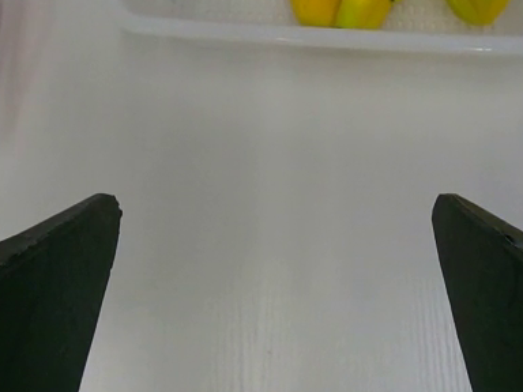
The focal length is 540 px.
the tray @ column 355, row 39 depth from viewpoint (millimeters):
348
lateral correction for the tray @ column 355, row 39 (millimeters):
right by 49
